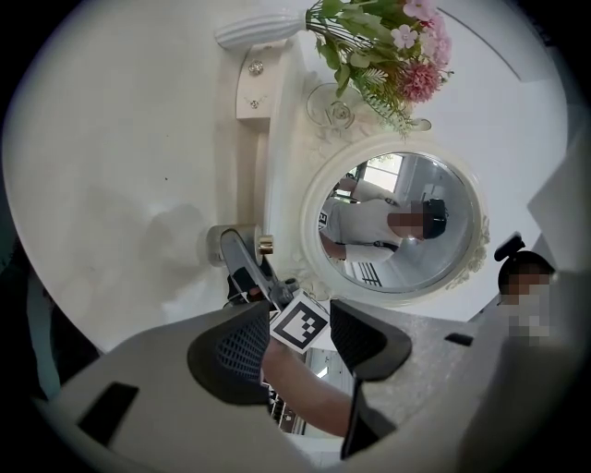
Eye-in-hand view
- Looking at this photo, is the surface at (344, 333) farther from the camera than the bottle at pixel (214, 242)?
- no
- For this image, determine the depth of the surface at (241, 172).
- approximately 10.8 inches
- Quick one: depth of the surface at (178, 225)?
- approximately 6.1 inches
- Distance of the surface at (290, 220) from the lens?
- approximately 14.3 inches
